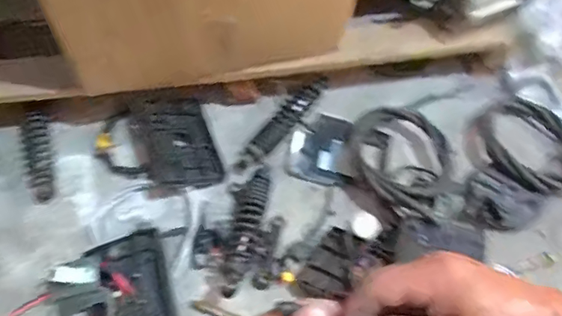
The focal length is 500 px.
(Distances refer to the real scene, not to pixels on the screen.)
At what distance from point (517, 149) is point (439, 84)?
0.19 metres

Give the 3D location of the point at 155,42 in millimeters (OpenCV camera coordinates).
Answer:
(-182, -168, 726)

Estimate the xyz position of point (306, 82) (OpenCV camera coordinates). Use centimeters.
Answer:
(4.7, -14.0, 93.2)

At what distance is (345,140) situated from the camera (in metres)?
0.89

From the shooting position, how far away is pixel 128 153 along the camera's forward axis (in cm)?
84.5

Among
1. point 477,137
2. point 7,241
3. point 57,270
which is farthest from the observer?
point 477,137

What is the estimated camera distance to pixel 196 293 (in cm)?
75.7

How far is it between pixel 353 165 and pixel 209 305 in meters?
0.33

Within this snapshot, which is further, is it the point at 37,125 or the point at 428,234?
the point at 37,125

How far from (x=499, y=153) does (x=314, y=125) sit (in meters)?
0.32

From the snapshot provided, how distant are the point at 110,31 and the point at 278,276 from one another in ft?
1.44

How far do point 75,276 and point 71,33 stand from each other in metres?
0.34

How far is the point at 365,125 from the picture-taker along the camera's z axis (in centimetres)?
93.6

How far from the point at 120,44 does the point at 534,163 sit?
720mm

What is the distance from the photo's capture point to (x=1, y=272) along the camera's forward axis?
0.76 m

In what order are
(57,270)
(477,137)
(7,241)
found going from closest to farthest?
(57,270), (7,241), (477,137)

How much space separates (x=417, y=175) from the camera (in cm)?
84.6

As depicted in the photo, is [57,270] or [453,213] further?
[453,213]

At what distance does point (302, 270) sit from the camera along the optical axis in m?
0.80

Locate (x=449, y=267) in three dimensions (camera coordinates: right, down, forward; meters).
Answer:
(0.102, 0.067, 0.304)

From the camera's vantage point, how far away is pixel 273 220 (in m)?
0.83

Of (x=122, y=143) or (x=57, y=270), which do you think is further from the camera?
(x=122, y=143)

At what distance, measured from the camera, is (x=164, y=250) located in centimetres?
77.9
